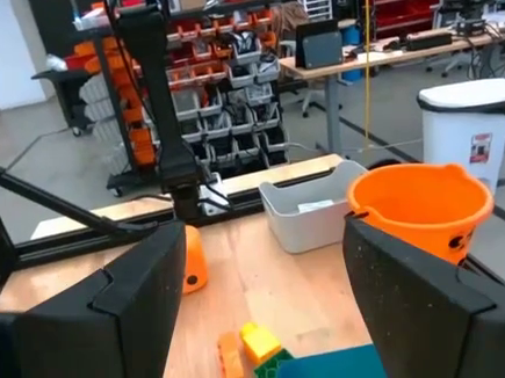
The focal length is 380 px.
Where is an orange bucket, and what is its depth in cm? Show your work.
Pixel: (421, 211)
Opposite edges: (366, 173), (477, 224)
Size in the image = sqrt((477 - 366)^2 + (224 - 173)^2) = 122 px
Real size: about 16.0 cm
Depth = focal length * real size / size in the image = 380 * 16.0 / 122 = 49.8 cm
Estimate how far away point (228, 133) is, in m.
2.323
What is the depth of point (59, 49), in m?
4.317
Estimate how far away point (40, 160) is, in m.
3.787
